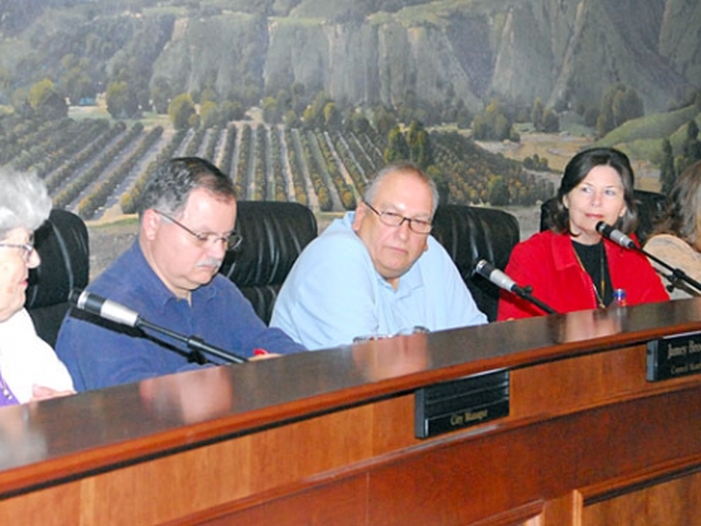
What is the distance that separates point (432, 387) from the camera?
1842 millimetres

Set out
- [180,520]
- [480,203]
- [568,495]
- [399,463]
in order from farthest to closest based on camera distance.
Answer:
[480,203], [568,495], [399,463], [180,520]

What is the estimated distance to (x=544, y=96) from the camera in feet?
17.5

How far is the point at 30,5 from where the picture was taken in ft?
11.4

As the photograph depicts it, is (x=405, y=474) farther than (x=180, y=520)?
Yes

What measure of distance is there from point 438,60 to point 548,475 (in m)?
2.94

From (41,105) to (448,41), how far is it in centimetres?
186

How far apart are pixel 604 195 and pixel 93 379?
169 cm

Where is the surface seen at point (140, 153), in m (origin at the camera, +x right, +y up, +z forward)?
(-0.63, 0.33, 3.86)

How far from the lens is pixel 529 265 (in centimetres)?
349

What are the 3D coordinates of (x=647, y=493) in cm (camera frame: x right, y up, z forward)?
(53, -41, 238)

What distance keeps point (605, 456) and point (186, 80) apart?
2.17 m

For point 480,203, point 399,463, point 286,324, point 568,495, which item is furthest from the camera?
point 480,203

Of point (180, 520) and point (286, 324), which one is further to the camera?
point (286, 324)

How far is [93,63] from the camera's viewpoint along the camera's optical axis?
3702mm

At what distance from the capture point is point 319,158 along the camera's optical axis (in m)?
4.45

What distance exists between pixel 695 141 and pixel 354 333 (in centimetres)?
369

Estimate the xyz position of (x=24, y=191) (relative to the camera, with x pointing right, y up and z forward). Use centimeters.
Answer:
(-51, 11, 200)

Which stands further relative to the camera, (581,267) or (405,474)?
(581,267)

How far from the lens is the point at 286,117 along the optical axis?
171 inches

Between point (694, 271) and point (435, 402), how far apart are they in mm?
2242

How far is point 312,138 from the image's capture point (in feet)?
14.5

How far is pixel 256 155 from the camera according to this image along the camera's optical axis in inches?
168
